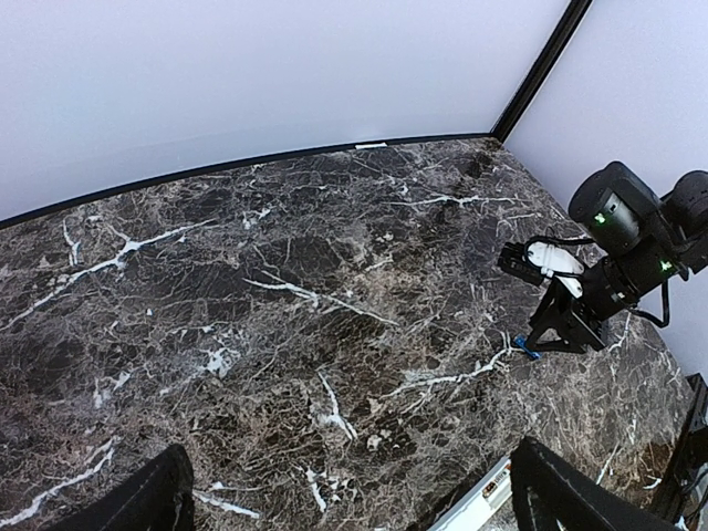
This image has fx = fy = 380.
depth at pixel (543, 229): 61.1 centimetres
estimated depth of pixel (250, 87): 42.7 centimetres
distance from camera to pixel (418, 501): 29.6 centimetres
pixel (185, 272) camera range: 36.8 centimetres
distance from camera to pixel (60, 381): 26.3 centimetres
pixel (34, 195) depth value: 35.1 centimetres
